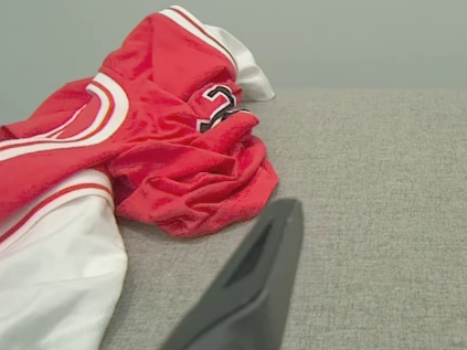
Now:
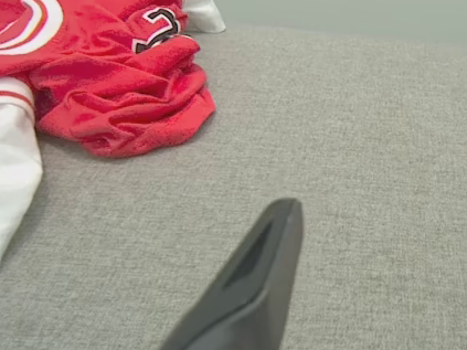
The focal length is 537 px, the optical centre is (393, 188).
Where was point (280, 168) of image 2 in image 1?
[349, 235]
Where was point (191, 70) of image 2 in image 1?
[251, 142]
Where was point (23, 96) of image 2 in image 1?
[104, 186]
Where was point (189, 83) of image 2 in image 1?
[252, 156]
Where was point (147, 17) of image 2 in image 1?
[206, 95]
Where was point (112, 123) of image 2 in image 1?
[188, 205]
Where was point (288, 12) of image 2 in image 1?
[324, 67]
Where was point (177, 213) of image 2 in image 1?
hidden
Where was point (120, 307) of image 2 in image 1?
out of view
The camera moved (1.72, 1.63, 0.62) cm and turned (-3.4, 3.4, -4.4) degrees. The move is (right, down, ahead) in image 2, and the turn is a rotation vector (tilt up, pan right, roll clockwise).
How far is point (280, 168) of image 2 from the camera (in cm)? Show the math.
In image 1: (349, 235)
Lens distortion: small
Without the rotation = (349, 235) rotated by (3.4, -3.4, 4.4) degrees = (315, 199)
Disparity in x = 315 - 280 = 35 px
Pixels from centre = 315 - 393 = -78 px
Depth = (focal length * move right - pixels from centre * move ahead) / disparity = (537 * 1.72 - (-78) * 0.62) / 35 = (923.64 - (-48.36)) / 35 = 972 / 35 = 27.8 cm
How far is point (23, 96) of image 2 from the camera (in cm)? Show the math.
In image 1: (104, 186)
Lens distortion: too large to triangulate
Estimated depth ~ 26.5 cm
